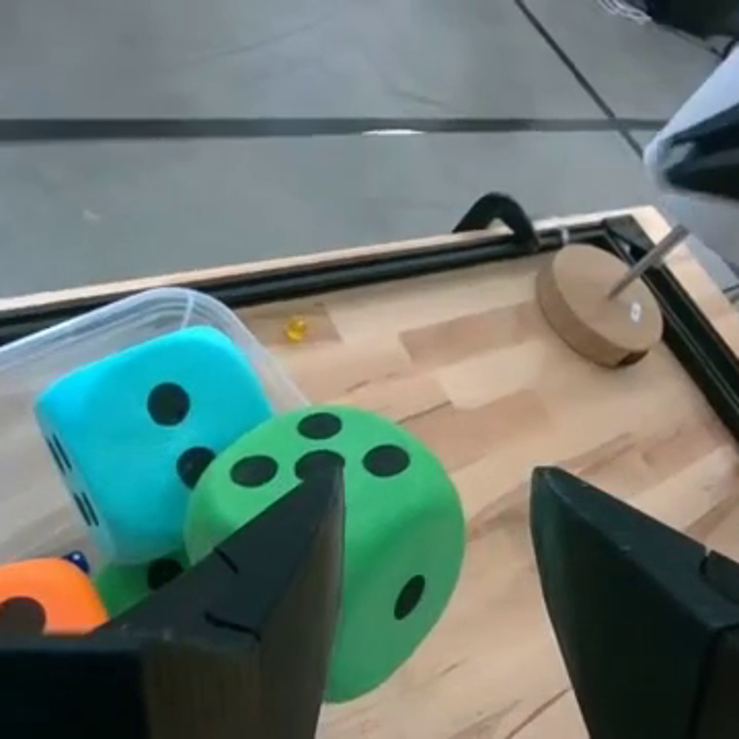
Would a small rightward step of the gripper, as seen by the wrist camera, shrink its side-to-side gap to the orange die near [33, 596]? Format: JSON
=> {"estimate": "no"}
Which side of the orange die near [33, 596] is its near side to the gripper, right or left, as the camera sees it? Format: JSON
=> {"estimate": "right"}
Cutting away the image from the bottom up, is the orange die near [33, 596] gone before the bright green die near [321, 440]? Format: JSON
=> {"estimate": "yes"}
